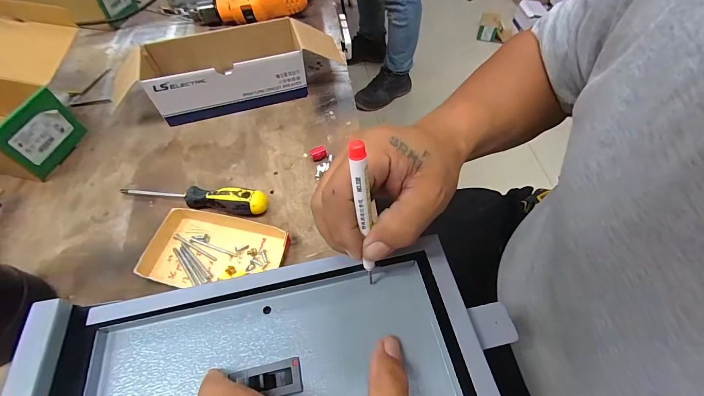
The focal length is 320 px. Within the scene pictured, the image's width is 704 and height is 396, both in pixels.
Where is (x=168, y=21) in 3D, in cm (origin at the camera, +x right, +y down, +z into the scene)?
(-38.0, -36.6, 66.7)

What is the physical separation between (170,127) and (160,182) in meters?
0.109

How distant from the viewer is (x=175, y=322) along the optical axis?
0.829 ft

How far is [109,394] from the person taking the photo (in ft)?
0.756

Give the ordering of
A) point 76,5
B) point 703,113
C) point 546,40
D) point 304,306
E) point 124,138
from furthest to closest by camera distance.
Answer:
point 76,5, point 124,138, point 546,40, point 304,306, point 703,113

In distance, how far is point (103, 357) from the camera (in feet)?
0.795

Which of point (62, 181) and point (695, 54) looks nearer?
point (695, 54)

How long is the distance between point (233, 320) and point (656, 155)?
30.1 centimetres

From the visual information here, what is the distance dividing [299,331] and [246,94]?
37.1 centimetres

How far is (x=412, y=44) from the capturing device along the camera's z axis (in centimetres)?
127.6

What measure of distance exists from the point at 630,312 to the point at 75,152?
642 millimetres

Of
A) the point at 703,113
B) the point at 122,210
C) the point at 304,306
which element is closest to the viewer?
the point at 703,113

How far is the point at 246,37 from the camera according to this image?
0.504m

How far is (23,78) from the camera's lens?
1.558 ft

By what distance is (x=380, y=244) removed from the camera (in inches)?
8.32

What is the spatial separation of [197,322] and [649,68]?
1.142 ft

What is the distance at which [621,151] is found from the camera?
0.206 meters

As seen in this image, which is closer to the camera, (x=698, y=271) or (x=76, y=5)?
(x=698, y=271)

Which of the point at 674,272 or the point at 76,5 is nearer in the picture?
the point at 674,272

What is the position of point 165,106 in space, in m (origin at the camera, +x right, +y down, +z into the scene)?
(-0.267, -0.131, 0.462)

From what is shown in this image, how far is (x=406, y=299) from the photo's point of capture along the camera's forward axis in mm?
256

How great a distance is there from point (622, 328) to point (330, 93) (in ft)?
1.507

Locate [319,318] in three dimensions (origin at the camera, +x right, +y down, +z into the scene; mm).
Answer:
(-25, 94, 252)
